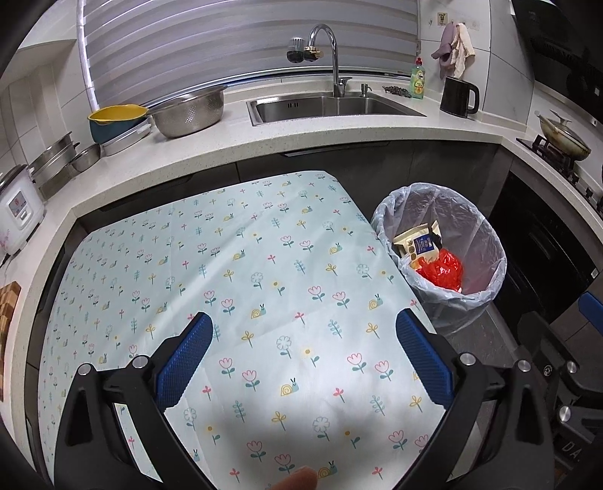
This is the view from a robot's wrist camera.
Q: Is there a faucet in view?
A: Yes
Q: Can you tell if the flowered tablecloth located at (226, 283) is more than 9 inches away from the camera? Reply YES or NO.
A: YES
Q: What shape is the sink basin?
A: The sink basin is rectangular.
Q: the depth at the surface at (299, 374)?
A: 8.2 inches, roughly.
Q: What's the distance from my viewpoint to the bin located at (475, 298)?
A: The camera is 9.6 inches from the bin located at (475, 298).
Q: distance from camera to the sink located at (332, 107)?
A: It's about 34.7 inches away.
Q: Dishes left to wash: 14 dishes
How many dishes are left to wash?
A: 14 dishes
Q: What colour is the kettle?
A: The kettle is black.
